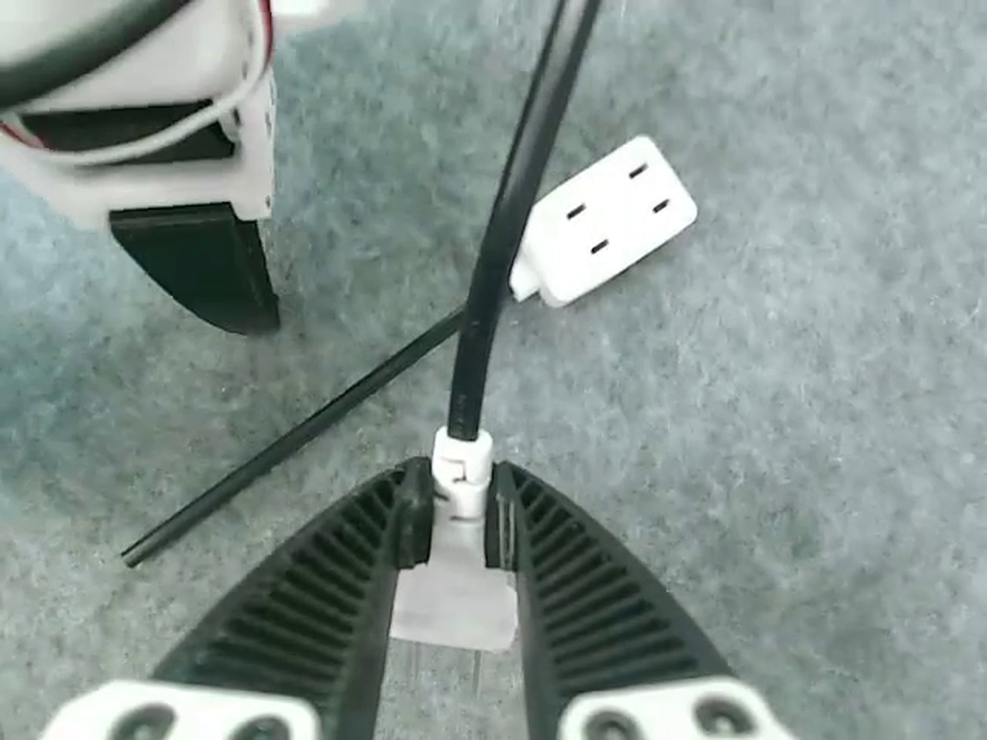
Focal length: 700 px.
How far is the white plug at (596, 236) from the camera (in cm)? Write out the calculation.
True size ≈ 3.0 cm
Opposite edges: (563, 185), (619, 271)
Size in the image = √((619 − 563)² + (271 − 185)²) = 103 px
Distance = focal length × true size ÷ size in the image = 700 × 3.0 ÷ 103 = 20.4 cm
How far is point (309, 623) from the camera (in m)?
0.088
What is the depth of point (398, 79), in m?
0.221
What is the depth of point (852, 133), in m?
0.233
